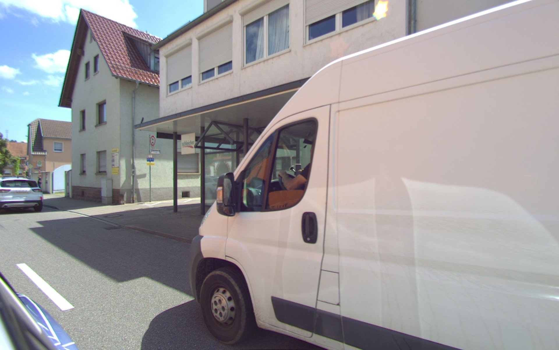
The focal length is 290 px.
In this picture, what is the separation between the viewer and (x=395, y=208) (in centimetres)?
290

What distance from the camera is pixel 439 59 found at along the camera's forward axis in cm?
169

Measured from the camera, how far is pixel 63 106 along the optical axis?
70.8ft

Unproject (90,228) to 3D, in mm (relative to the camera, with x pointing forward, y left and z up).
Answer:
(9477, 6036, -1727)

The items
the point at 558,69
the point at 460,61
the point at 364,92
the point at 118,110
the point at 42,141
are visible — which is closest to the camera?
the point at 558,69

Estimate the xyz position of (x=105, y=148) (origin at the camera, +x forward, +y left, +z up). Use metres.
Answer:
(16.98, 9.90, 1.48)

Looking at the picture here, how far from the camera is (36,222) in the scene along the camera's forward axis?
10.7m

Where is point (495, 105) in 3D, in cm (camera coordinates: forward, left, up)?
(150, -114, 34)

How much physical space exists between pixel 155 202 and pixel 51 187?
1661cm

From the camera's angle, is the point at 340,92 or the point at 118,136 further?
the point at 118,136

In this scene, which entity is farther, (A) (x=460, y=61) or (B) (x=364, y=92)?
(B) (x=364, y=92)

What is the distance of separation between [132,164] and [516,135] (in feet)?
56.7

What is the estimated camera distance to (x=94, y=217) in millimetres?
11856

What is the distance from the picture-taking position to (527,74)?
1.42 meters

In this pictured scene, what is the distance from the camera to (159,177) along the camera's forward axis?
17.4m

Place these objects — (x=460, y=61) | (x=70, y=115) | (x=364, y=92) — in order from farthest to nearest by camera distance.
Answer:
(x=70, y=115) → (x=364, y=92) → (x=460, y=61)

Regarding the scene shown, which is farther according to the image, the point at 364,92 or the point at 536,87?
the point at 364,92

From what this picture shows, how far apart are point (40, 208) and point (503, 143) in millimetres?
17160

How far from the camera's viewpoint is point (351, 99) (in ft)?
6.38

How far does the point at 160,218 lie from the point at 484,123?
11.4 m

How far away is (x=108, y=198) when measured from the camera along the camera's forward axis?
1625 centimetres

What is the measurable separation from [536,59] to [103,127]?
64.7 ft

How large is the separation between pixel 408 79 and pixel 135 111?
1723cm
